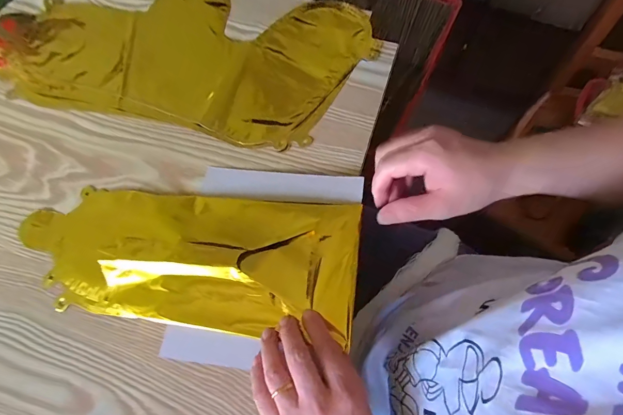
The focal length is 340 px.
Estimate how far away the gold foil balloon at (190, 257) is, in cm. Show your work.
Opposite edges: (20, 242), (356, 268)
Actual size ≈ 31.9 cm
Size in the image = √((356 − 20)² + (268 − 242)²) = 337 px
Depth = focal length × actual size / size in the image = 340 × 31.9 / 337 = 32.2 cm
